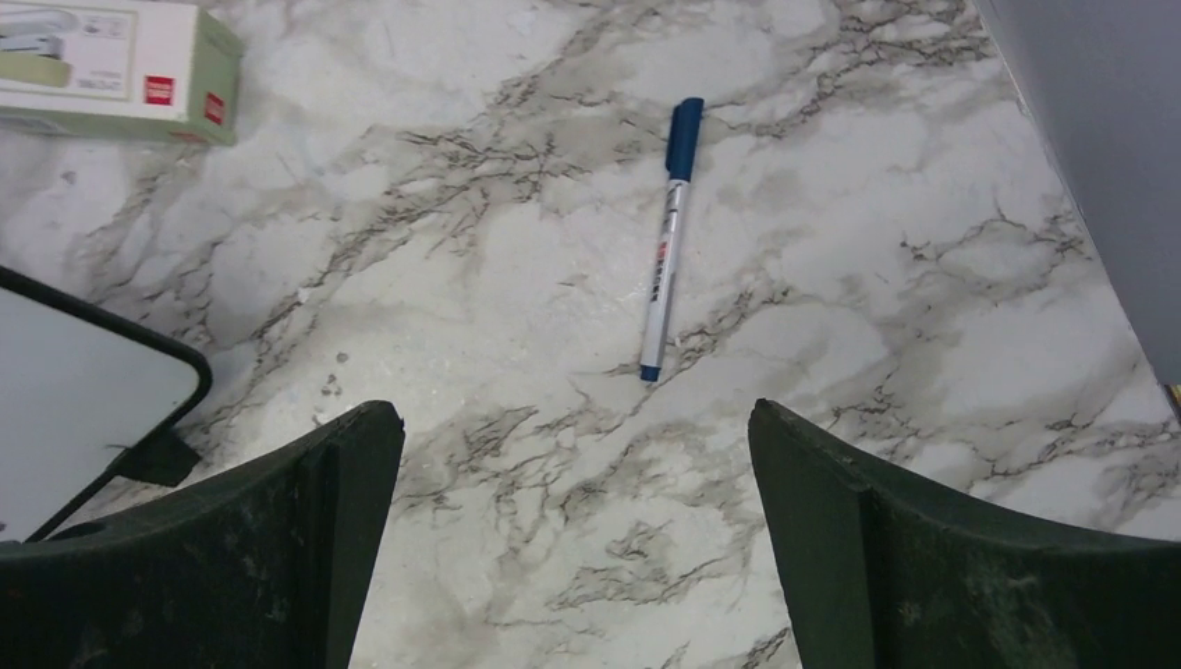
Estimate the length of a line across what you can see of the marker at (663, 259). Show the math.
Physical size ≈ 14.1 cm
Opposite edges: (644, 379), (690, 97)
Size in the image = √((690 - 644)² + (379 - 97)²) = 286 px
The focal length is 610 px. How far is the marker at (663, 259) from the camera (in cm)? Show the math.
Distance = focal length × physical size / size in the image = 610 × 14.1 / 286 = 30.1 cm
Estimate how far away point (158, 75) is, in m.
0.27
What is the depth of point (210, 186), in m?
0.30
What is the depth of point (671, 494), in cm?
30.6
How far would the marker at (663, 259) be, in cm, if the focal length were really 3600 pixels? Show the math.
Distance = focal length × physical size / size in the image = 3600 × 14.1 / 286 = 177.5 cm
